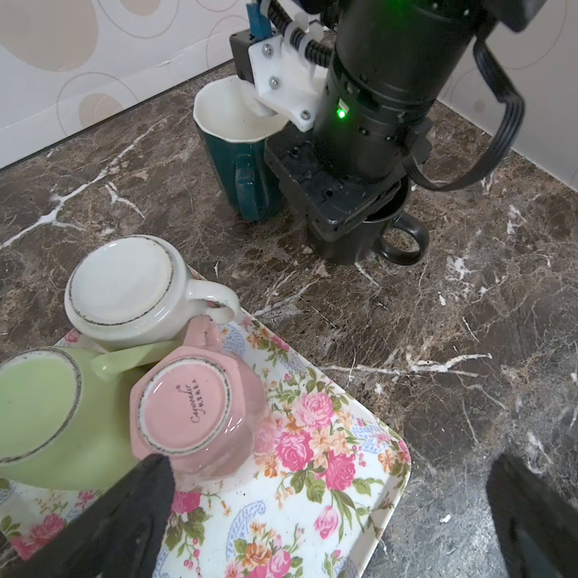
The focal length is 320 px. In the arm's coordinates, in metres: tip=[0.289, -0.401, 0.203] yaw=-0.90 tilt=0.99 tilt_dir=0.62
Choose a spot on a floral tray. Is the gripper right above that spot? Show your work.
Floral tray: pixel (322, 501)
Where the gripper would land: (315, 481)
Error right in the picture ≈ 0.006 m
Error up in the picture ≈ -0.012 m
Picture right, in the arm's axes = (cos(yaw), sin(yaw)) = (cos(-0.90), sin(-0.90)) = (0.622, -0.783)
Picture up, in the arm's axes = (-sin(yaw), cos(yaw)) = (0.783, 0.622)
Move = error right × picture right + error up × picture up = 0.006 × (0.622, -0.783) + (-0.012) × (0.783, 0.622) = (-0.006, -0.012) m
Target = tip + move = (0.289, -0.401) + (-0.006, -0.012) = (0.283, -0.413) m
Distance to move = √((-0.006)² + (-0.012)²) = 0.013 m
Lined up (within 0.02 m)? 0.013 < 0.02, so yes
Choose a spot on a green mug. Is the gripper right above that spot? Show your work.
Green mug: pixel (28, 411)
Where the gripper would land: (315, 481)
Error right in the picture ≈ -0.156 m
Error up in the picture ≈ 0.029 m
Picture right, in the arm's axes = (cos(yaw), sin(yaw)) = (cos(-0.90), sin(-0.90)) = (0.622, -0.783)
Picture up, in the arm's axes = (-sin(yaw), cos(yaw)) = (0.783, 0.622)
Move = error right × picture right + error up × picture up = -0.156 × (0.622, -0.783) + 0.029 × (0.783, 0.622) = (-0.074, 0.140) m
Target = tip + move = (0.289, -0.401) + (-0.074, 0.140) = (0.215, -0.261) m
Distance to move = √((-0.074)² + 0.140²) = 0.158 m
Lined up (within 0.02 m)? 0.158 ≥ 0.02, so no
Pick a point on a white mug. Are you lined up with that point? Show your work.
White mug: pixel (122, 289)
Where the gripper would land: (315, 481)
Error right in the picture ≈ -0.140 m
Error up in the picture ≈ 0.110 m
Picture right, in the arm's axes = (cos(yaw), sin(yaw)) = (cos(-0.90), sin(-0.90)) = (0.622, -0.783)
Picture up, in the arm's axes = (-sin(yaw), cos(yaw)) = (0.783, 0.622)
Move = error right × picture right + error up × picture up = -0.140 × (0.622, -0.783) + 0.110 × (0.783, 0.622) = (-0.001, 0.178) m
Target = tip + move = (0.289, -0.401) + (-0.001, 0.178) = (0.288, -0.223) m
Distance to move = √((-0.001)² + 0.178²) = 0.178 m
Lined up (within 0.02 m)? 0.178 ≥ 0.02, so no
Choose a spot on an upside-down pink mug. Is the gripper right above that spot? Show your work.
Upside-down pink mug: pixel (192, 411)
Where the gripper would land: (315, 481)
Error right in the picture ≈ -0.069 m
Error up in the picture ≈ 0.029 m
Picture right, in the arm's axes = (cos(yaw), sin(yaw)) = (cos(-0.90), sin(-0.90)) = (0.622, -0.783)
Picture up, in the arm's axes = (-sin(yaw), cos(yaw)) = (0.783, 0.622)
Move = error right × picture right + error up × picture up = -0.069 × (0.622, -0.783) + 0.029 × (0.783, 0.622) = (-0.020, 0.072) m
Target = tip + move = (0.289, -0.401) + (-0.020, 0.072) = (0.269, -0.329) m
Distance to move = √((-0.020)² + 0.072²) = 0.075 m
Lined up (within 0.02 m)? 0.075 ≥ 0.02, so no
